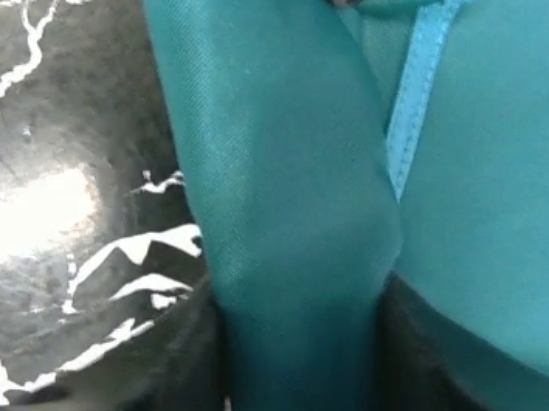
The point at (261, 293) or the point at (73, 145): which one is farther away from the camera?
point at (73, 145)
So which is further, the point at (410, 383) or the point at (276, 331)?
point at (276, 331)
What's the range from the camera to the point at (326, 127), in m?
0.120
what depth is the point at (303, 328) at
(in m)
0.119
i need the depth for the point at (360, 329)
(in m)
0.123
How far do you reckon the point at (261, 293) is from the point at (303, 328), in m?
0.011
Give the 3D distance separating the point at (73, 145) and the point at (360, 329). (in m)
0.076
